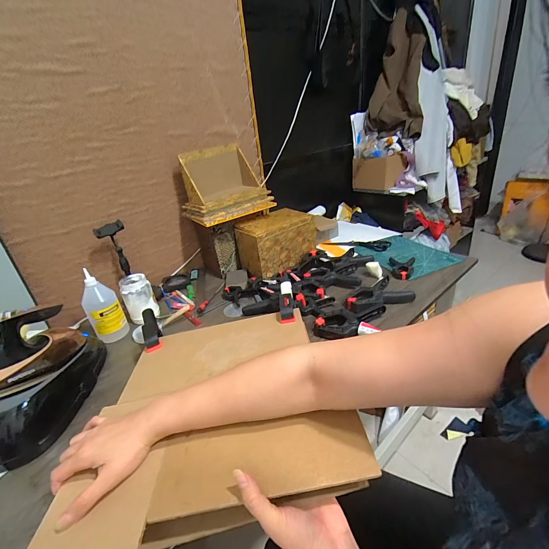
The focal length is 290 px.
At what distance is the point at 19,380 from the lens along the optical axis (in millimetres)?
499

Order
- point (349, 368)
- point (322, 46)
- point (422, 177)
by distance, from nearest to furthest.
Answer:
point (349, 368) → point (322, 46) → point (422, 177)

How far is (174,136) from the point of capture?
3.018 feet

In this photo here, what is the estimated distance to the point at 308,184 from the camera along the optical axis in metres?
1.617

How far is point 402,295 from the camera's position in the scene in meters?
0.738

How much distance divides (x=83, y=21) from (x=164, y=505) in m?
0.966

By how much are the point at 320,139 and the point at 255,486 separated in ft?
4.843

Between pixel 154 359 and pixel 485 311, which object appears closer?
pixel 485 311

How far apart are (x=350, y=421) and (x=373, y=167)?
1378mm

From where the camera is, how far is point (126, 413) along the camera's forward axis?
0.429 meters

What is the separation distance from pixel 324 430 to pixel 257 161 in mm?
983

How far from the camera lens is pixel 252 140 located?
1091 mm

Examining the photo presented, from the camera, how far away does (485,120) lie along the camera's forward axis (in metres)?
1.494

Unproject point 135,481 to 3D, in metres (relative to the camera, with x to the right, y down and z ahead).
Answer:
(-0.173, 0.257, 0.364)

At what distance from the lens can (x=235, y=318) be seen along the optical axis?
31.38 inches

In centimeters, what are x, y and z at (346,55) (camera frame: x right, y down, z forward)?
(33.1, -100.7, 134.6)

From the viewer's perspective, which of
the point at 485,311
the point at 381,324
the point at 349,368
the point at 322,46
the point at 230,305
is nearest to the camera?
the point at 485,311

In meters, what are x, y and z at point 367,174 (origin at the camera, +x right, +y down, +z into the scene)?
(0.475, -0.511, 1.499)

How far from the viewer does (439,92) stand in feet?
4.624

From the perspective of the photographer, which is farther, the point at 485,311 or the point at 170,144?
the point at 170,144

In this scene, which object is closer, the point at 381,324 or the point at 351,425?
the point at 351,425

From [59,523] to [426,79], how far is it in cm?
188.3

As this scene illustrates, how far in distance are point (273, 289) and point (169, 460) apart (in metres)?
0.522
